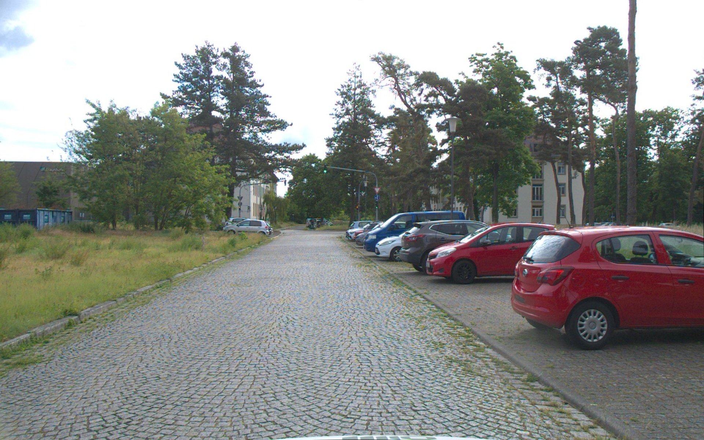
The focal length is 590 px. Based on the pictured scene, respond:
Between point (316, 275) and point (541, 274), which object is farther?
point (316, 275)

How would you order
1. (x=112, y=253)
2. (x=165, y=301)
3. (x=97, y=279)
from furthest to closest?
(x=112, y=253)
(x=97, y=279)
(x=165, y=301)

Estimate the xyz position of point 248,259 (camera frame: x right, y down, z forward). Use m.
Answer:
(-4.41, 1.66, 23.93)

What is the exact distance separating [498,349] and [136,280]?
30.0 ft

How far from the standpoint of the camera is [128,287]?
12665mm

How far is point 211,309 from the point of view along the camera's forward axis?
34.1 feet

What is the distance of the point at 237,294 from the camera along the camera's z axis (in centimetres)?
1229

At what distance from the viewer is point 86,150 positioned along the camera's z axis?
44502 millimetres

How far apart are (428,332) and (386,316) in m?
1.31

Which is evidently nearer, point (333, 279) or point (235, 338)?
point (235, 338)

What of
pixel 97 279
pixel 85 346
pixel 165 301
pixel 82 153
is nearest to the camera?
pixel 85 346

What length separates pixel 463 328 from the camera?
29.5 ft

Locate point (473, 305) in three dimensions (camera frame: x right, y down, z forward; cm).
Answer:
(219, 161, 1126)

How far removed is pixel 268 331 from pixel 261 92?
64357 millimetres

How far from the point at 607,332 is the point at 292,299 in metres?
6.04

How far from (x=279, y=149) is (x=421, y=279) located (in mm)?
54436

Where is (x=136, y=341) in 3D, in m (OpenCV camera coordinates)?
(-2.86, 1.54, 7.66)

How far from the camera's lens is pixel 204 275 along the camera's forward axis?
55.6 feet

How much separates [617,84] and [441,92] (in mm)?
17009

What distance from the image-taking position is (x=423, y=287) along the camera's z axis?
46.8 feet

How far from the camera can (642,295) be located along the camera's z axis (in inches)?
293

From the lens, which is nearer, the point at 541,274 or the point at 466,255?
the point at 541,274

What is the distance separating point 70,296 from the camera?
34.6 feet
